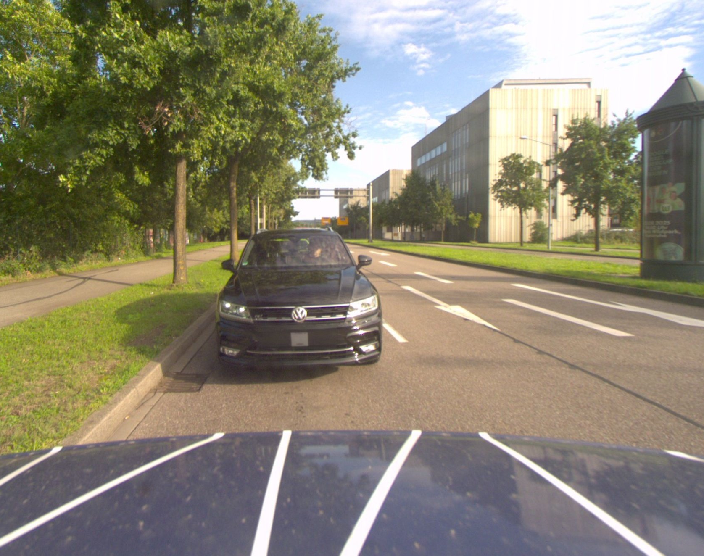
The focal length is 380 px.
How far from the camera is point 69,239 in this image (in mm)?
13101

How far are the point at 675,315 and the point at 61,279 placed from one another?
15.4 m

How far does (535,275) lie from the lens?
13.5 m

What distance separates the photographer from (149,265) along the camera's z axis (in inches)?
650

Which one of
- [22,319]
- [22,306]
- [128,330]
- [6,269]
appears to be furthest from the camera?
[6,269]

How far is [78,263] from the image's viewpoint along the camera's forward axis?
12794mm

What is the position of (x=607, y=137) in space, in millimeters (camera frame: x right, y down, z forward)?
(18199, -10457, 30834)

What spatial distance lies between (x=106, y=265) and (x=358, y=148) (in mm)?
11887

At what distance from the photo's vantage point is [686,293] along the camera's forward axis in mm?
9291

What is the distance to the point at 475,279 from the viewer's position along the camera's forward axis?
1369 centimetres

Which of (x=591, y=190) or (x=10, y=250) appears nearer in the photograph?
(x=10, y=250)

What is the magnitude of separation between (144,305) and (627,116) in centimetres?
3583

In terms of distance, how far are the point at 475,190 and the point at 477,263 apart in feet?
173

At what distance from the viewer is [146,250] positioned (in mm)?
19627

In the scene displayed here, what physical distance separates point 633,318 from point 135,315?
30.3 ft

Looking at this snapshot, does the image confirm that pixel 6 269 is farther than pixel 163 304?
Yes

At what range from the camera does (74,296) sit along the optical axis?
865 cm

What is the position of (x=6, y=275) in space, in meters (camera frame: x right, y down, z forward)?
(-9.66, 0.00, 9.23)

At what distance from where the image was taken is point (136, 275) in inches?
517

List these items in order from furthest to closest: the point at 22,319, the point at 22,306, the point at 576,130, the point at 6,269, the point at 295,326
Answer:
the point at 576,130 > the point at 6,269 > the point at 22,306 > the point at 22,319 > the point at 295,326

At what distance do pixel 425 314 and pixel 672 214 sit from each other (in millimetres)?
7309

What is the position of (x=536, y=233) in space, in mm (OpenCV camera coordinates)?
(24748, -6521, 58117)

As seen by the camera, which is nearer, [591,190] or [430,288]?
[430,288]
